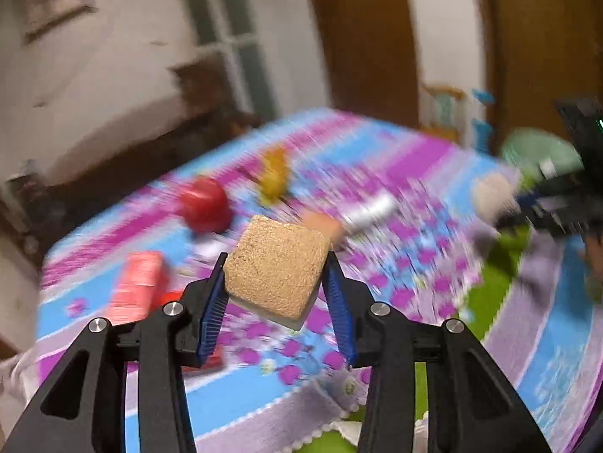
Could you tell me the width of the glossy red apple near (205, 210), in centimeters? Around 6.4 centimeters, I'd say.
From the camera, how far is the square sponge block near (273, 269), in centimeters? It's roughly 9.1 centimeters from the lens.
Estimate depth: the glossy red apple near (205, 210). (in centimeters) I'd estimate 32.1 centimeters.
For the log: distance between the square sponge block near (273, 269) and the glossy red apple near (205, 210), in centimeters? Estimated: 24.6 centimeters.
